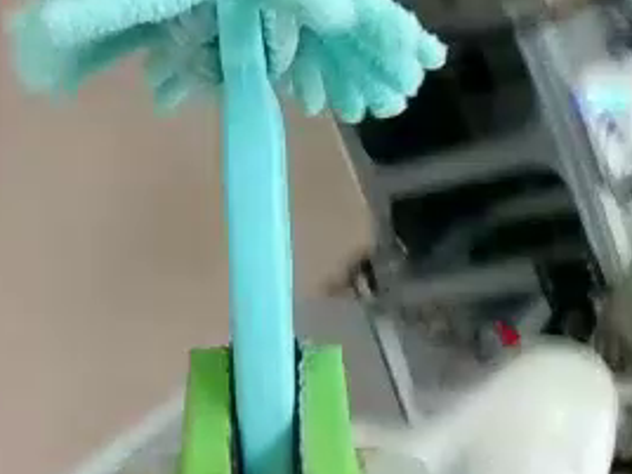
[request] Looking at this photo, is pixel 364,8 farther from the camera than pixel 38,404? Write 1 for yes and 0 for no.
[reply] 0
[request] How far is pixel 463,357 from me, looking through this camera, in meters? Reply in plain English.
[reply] Roughly 2.515 meters.
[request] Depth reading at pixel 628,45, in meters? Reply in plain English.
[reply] Roughly 1.907 meters.
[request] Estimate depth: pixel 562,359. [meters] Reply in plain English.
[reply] It's about 0.684 meters away.
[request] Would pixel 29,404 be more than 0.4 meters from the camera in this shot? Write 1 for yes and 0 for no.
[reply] 1
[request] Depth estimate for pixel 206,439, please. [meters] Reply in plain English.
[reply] It's 0.125 meters away.
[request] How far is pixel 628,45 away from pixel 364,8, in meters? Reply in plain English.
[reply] Best guess: 1.957 meters.
